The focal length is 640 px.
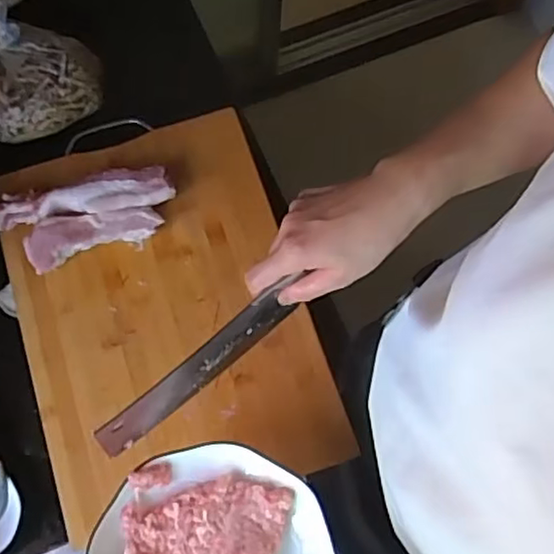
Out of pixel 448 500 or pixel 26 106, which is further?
pixel 26 106

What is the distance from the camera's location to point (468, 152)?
17.63 inches

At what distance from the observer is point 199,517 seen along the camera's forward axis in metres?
0.520

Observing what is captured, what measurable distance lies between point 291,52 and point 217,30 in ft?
1.298

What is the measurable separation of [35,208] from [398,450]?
426mm

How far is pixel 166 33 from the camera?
1216 mm

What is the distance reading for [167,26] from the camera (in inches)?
47.49

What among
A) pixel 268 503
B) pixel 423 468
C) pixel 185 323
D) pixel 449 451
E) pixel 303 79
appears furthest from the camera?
pixel 303 79

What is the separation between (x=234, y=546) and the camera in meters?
0.514

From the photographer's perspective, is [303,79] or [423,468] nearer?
[423,468]

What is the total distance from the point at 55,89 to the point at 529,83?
0.487 m

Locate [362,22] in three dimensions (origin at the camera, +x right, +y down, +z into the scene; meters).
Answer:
(0.243, -0.729, 1.850)

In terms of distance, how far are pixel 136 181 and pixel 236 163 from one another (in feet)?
0.374

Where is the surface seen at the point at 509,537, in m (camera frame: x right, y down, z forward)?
(0.122, 0.138, 0.353)

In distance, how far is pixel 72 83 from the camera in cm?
70.2

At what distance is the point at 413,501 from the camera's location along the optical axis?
486 millimetres

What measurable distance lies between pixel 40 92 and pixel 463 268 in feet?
1.702

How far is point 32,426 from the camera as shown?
2.306 ft

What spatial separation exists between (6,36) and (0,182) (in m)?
0.164

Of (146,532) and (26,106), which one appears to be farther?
(26,106)

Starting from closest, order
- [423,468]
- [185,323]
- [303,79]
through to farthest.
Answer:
[423,468]
[185,323]
[303,79]

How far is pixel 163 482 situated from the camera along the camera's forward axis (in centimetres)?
52.9

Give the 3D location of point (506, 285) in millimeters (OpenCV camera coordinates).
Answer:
(119, 4, 347)
